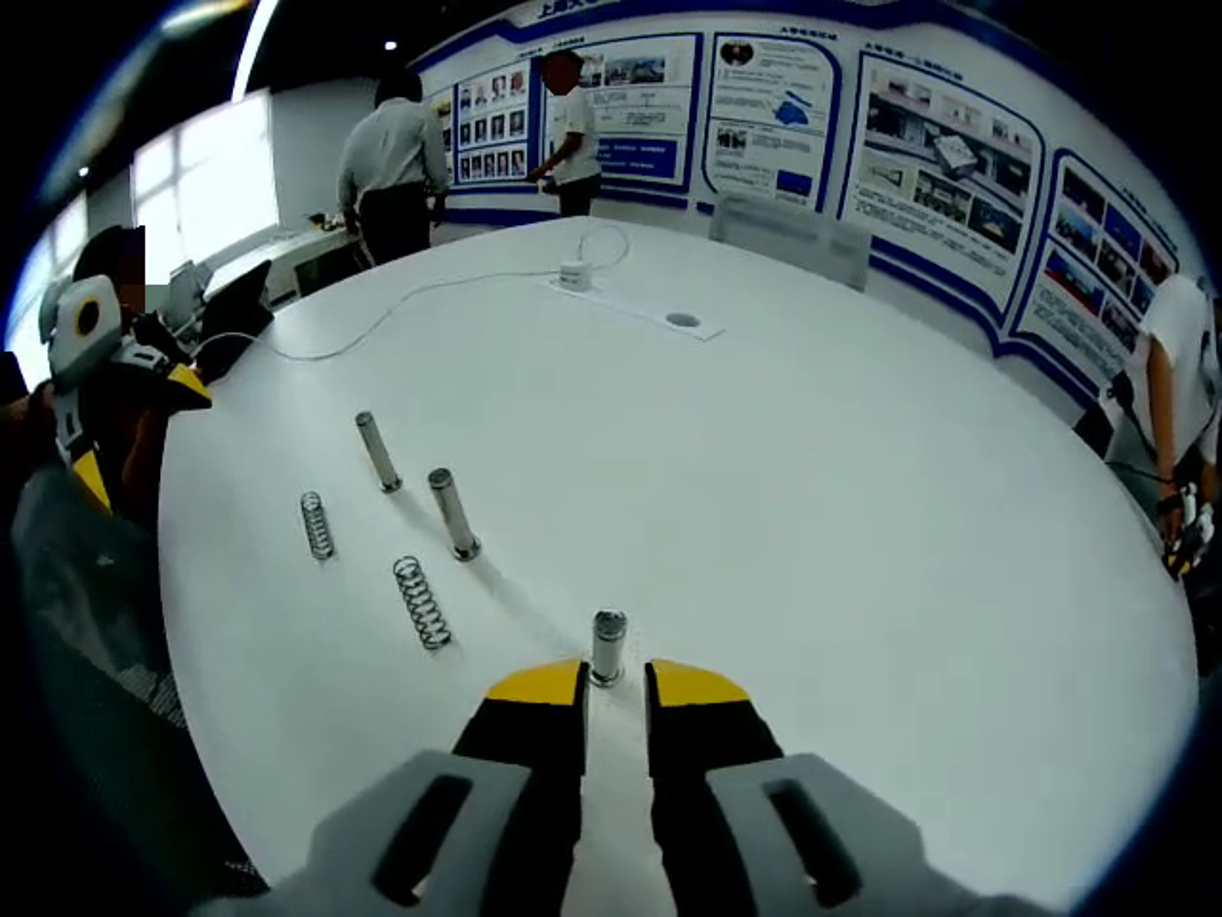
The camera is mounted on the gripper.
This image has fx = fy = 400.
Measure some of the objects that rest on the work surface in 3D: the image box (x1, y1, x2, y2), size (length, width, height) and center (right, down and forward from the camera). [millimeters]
1. silver metal pin: [590, 609, 628, 688]; [11, 9, 59]; [-2, 77, 144] mm
2. silver metal pin: [428, 468, 481, 562]; [13, 10, 58]; [-77, 31, 190] mm

